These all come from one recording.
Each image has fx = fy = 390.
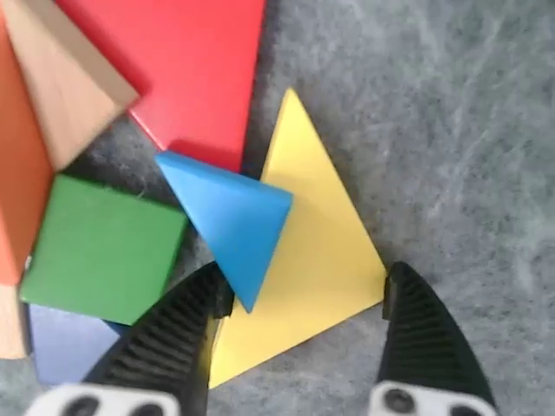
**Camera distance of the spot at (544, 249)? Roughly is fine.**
Roughly 118 millimetres.

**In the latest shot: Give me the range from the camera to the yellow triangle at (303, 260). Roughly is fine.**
Maybe 113 millimetres.

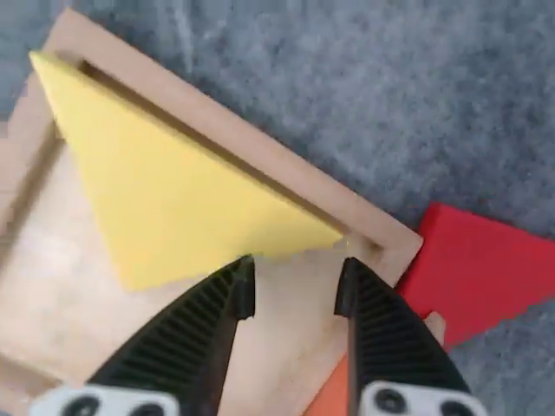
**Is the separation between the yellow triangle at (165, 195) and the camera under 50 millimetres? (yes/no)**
no

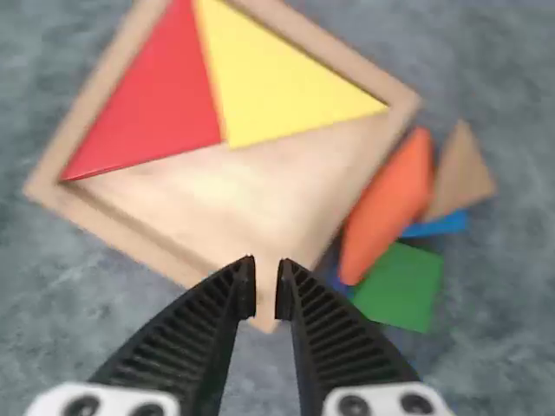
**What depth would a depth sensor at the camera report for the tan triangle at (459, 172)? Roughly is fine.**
Roughly 159 millimetres.

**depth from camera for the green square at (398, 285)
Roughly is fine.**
It's 174 millimetres away.

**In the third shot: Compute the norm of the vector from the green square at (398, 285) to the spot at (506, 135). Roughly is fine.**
Close to 84 millimetres.

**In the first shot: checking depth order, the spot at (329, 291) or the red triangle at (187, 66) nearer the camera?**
Looks like the red triangle at (187, 66).

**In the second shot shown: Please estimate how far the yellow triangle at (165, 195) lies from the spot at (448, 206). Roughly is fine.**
roughly 93 millimetres

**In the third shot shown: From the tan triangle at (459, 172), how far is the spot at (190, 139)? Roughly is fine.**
approx 111 millimetres

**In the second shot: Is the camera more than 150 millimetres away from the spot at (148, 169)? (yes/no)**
no

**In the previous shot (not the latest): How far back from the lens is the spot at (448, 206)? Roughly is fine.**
134 millimetres, roughly.

